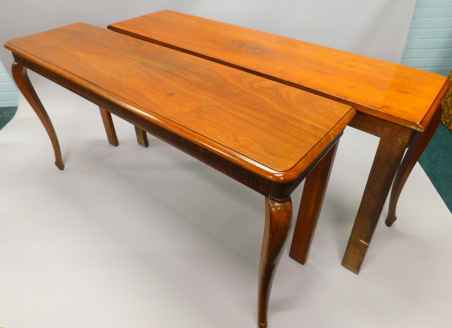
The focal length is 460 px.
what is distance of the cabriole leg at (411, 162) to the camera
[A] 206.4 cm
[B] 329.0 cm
A
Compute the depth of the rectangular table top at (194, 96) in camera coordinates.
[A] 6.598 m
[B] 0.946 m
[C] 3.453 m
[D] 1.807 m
D
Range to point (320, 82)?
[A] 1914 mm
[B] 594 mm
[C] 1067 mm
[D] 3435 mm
A
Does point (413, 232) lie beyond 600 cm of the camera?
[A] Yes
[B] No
B
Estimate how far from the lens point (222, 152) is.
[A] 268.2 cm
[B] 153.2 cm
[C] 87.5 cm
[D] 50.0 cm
B
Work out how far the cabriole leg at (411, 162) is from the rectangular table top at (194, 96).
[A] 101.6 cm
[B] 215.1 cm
A
